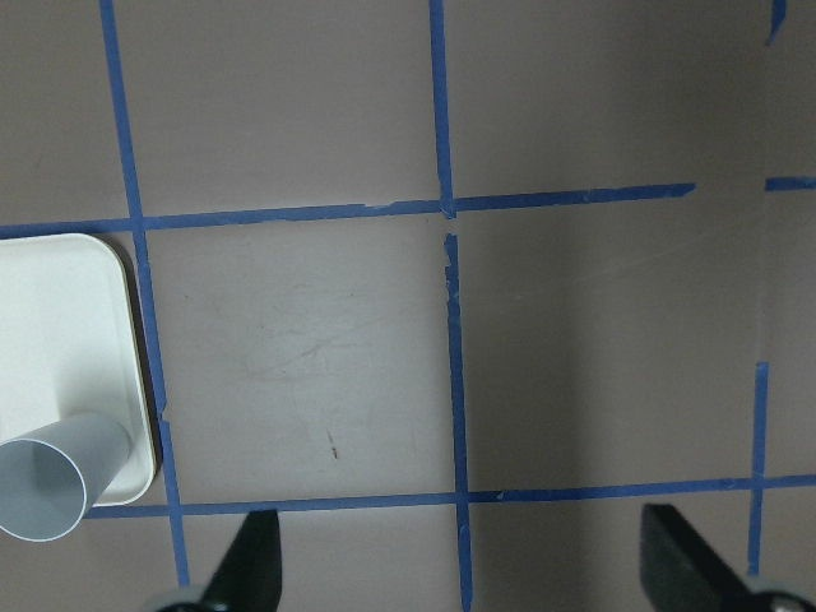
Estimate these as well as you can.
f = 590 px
Prompt: left or right for the cup
Tell me briefly.
Response: Left, judging by the image.

Prompt: 20cm forward along the gripper axis — would that still leave it short of the cup? Return a boolean.
Response: True

